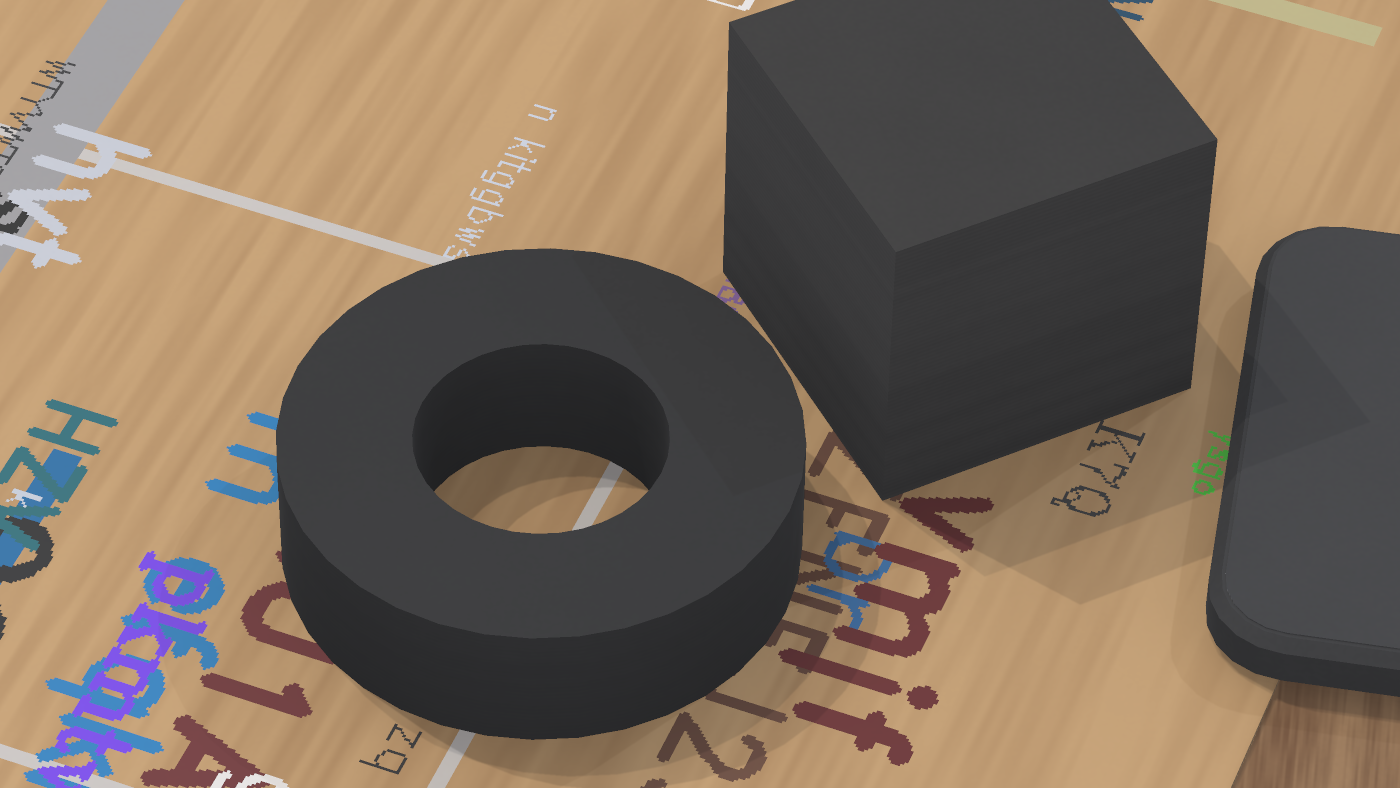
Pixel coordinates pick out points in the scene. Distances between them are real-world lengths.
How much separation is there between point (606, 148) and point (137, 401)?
76 mm

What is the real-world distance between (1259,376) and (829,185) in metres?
0.065

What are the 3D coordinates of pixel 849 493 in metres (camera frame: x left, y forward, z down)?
(-0.019, 0.770, 0.013)

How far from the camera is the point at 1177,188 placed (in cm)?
75.4

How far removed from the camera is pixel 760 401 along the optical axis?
2.477 feet

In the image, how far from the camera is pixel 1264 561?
75.2 cm

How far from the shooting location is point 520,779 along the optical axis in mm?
737

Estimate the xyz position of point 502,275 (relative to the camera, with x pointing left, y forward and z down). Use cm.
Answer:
(2.5, 76.9, -1.5)

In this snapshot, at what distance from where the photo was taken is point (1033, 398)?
76.9 centimetres

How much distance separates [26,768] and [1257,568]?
15.4 centimetres

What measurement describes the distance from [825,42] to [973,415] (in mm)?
51

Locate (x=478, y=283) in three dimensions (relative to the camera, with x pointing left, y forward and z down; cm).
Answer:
(2.8, 76.8, -1.4)

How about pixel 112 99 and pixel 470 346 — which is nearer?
pixel 470 346

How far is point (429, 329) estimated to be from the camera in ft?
2.502

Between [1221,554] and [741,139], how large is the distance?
0.269 feet

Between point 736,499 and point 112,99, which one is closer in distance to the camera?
point 736,499

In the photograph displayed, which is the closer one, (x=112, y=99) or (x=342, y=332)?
(x=342, y=332)

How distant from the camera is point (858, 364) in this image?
2.497 feet

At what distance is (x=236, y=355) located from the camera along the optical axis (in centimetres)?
78.5

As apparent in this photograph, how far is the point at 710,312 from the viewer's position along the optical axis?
2.511ft

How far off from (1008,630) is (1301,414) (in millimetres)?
49
